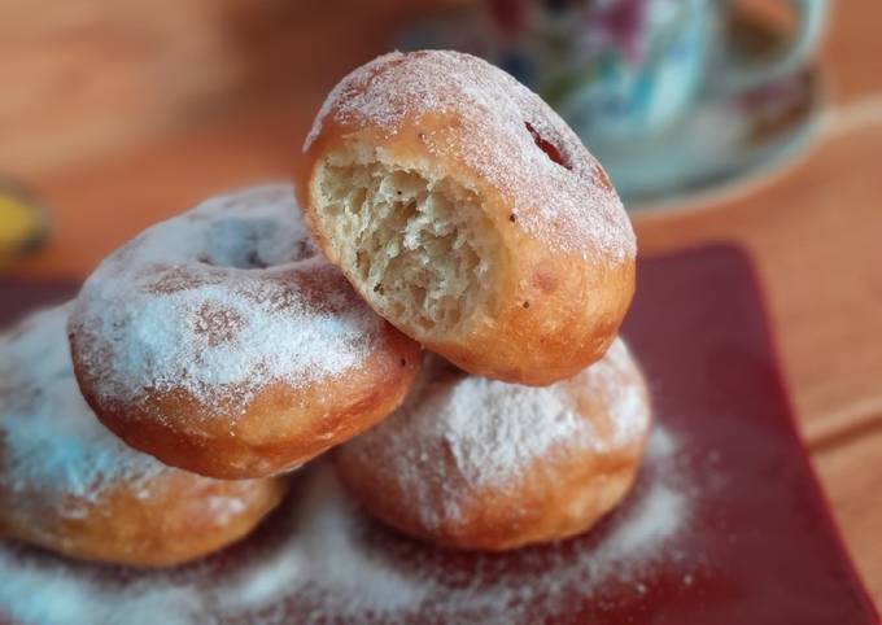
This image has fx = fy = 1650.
Q1. What's your best estimate of how long the doughnut interior crumb located at (407,240) is? (in mm) Leave out the unit.
A1. 52

